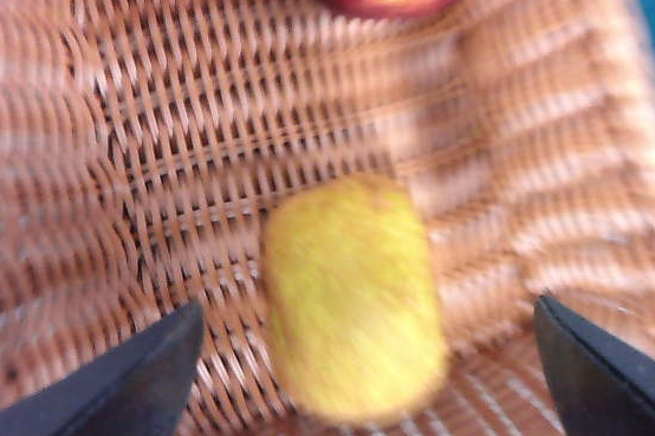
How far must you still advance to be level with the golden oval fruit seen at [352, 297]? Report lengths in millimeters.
17

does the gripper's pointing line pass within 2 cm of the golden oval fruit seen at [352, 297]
yes

